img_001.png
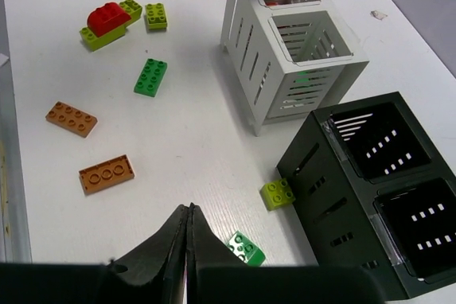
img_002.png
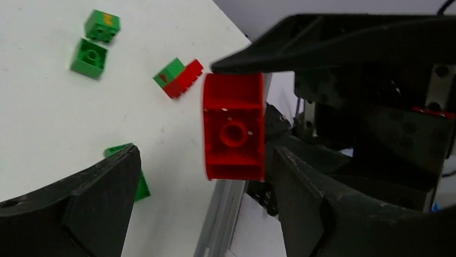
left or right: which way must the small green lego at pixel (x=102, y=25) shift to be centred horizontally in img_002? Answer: right
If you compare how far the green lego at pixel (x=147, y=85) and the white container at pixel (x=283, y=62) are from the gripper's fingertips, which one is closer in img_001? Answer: white container
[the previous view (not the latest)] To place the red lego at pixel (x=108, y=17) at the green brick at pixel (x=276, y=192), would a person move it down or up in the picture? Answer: down
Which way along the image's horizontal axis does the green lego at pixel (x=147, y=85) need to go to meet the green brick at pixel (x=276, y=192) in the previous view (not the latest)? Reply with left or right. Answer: right
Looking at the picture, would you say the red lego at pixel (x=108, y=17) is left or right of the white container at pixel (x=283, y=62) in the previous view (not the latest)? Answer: left
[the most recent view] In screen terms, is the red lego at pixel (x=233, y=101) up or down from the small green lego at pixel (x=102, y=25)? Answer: down
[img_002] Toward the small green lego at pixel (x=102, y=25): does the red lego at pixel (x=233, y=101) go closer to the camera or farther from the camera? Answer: farther
